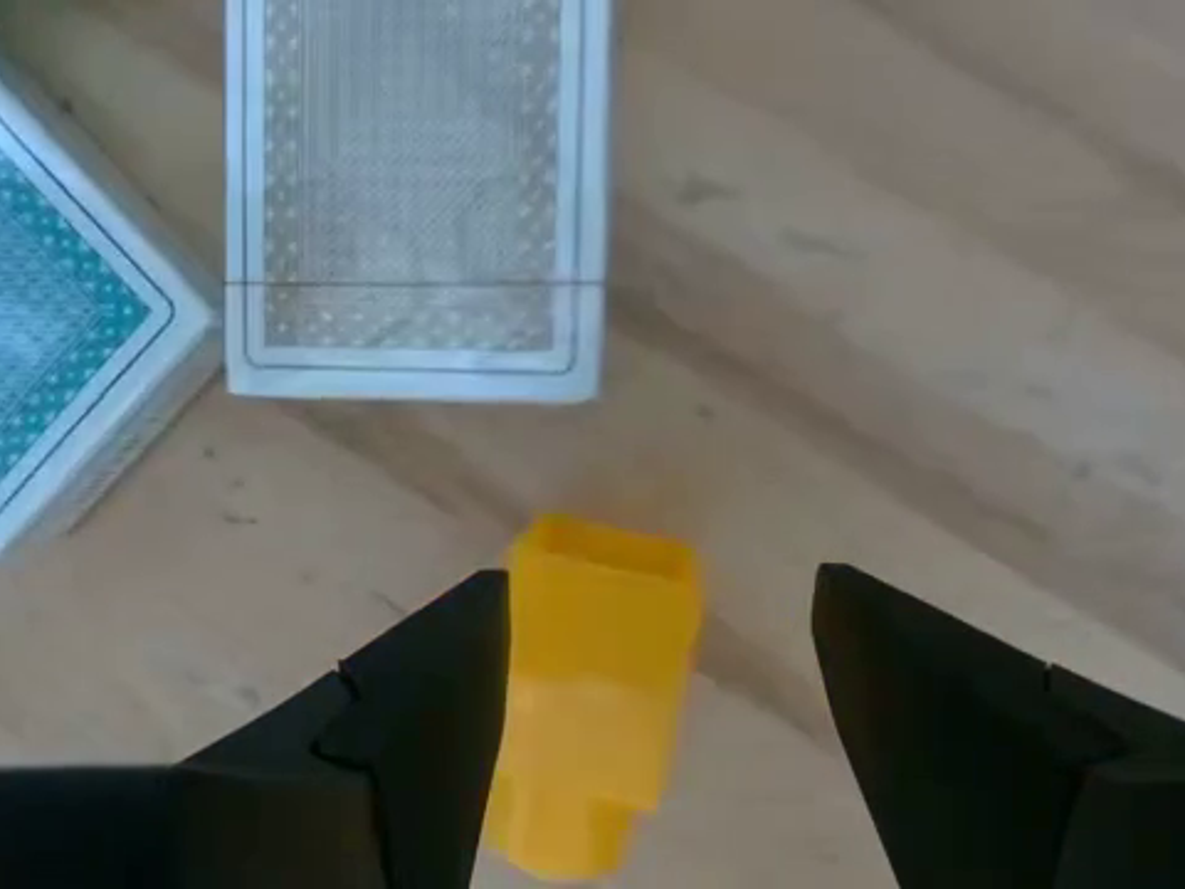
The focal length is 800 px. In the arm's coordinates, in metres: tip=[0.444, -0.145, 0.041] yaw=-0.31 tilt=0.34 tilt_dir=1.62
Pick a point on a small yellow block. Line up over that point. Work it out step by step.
Small yellow block: at (591, 692)
Spot straight below the gripper: (662, 570)
Offset right in the picture ~ -0.011 m
Offset up in the picture ~ -0.019 m
Picture right, in the arm's axes = (cos(yaw), sin(yaw)) = (cos(-0.31), sin(-0.31)) = (0.952, -0.305)
Picture up, in the arm's axes = (-sin(yaw), cos(yaw)) = (0.305, 0.952)
Move = offset right * picture right + offset up * picture up = -0.011 * (0.952, -0.305) + (-0.019) * (0.305, 0.952) = (-0.016, -0.015) m
Target = tip + move = (0.444, -0.145) + (-0.016, -0.015) = (0.428, -0.160) m
Distance to move = sqrt((-0.016)**2 + (-0.015)**2) = 0.022 m
Lined up to begin with (within 0.02 m)? 0.022 >= 0.02, so no
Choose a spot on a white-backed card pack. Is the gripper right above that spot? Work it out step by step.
White-backed card pack: at (413, 201)
Spot straight below the gripper: (662, 570)
Offset right in the picture ~ -0.042 m
Offset up in the picture ~ 0.061 m
Picture right, in the arm's axes = (cos(yaw), sin(yaw)) = (cos(-0.31), sin(-0.31)) = (0.952, -0.305)
Picture up, in the arm's axes = (-sin(yaw), cos(yaw)) = (0.305, 0.952)
Move = offset right * picture right + offset up * picture up = -0.042 * (0.952, -0.305) + 0.061 * (0.305, 0.952) = (-0.021, 0.071) m
Target = tip + move = (0.444, -0.145) + (-0.021, 0.071) = (0.423, -0.074) m
Distance to move = sqrt((-0.021)**2 + 0.071**2) = 0.074 m
Lined up (within 0.02 m)? 0.074 >= 0.02, so no
